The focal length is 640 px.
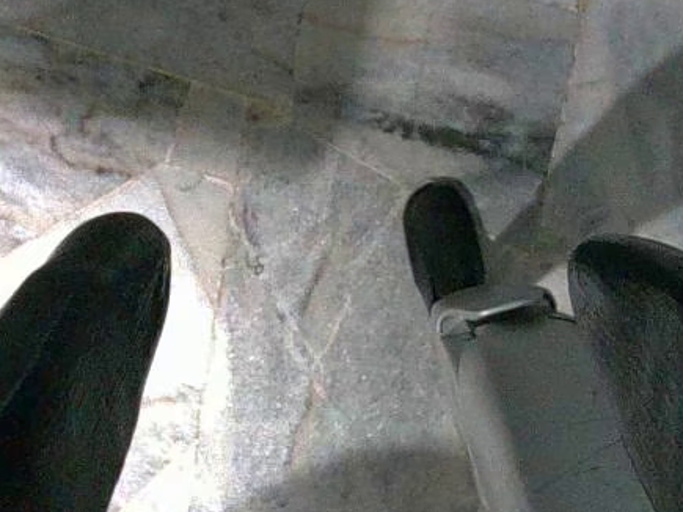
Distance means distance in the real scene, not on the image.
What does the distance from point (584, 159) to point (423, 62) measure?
7.14 inches

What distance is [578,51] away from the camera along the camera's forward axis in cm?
59.7

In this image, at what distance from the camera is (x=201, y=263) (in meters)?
0.651

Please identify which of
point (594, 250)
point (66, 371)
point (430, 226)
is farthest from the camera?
point (430, 226)

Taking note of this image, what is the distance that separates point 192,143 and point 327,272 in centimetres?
18.5

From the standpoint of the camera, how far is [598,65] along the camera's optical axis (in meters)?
0.598

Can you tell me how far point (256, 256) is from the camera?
64.6 cm

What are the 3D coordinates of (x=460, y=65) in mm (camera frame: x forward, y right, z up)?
(603, 114, 182)

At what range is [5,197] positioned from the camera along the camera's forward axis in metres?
0.648

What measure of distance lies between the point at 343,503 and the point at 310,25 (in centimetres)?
49.0

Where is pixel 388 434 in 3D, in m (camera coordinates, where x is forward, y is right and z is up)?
(0.671, 0.048, -0.182)

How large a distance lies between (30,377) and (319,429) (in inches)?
25.08

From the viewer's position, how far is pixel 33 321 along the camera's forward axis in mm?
68

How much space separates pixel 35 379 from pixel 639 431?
0.075 metres

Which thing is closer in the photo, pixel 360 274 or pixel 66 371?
pixel 66 371

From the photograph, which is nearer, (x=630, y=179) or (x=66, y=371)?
(x=66, y=371)

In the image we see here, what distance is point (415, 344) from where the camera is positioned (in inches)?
25.64

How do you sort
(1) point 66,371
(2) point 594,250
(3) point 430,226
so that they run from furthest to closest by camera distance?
1. (3) point 430,226
2. (2) point 594,250
3. (1) point 66,371

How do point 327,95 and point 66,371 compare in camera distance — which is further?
point 327,95

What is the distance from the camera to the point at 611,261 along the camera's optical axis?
92mm

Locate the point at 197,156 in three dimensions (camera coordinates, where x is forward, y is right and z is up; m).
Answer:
(0.629, -0.143, 0.099)

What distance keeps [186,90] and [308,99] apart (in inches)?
4.76

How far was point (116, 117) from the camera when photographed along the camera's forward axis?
626mm
